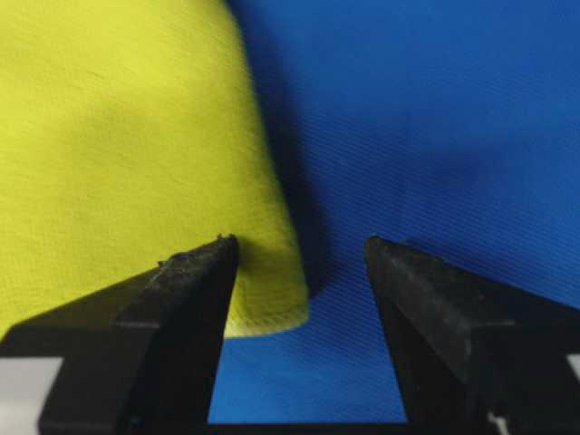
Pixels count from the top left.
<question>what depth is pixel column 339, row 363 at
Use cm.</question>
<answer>It's roughly 18.3 cm from the lens.</answer>
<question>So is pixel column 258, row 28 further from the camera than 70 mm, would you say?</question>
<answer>Yes</answer>
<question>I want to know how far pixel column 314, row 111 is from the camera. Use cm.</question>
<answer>Roughly 17.9 cm from the viewpoint.</answer>
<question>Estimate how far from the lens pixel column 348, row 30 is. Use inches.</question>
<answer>Depth: 7.0 in.</answer>
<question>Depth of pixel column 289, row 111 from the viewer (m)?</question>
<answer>0.180 m or so.</answer>
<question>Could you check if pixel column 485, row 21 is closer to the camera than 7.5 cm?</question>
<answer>No</answer>
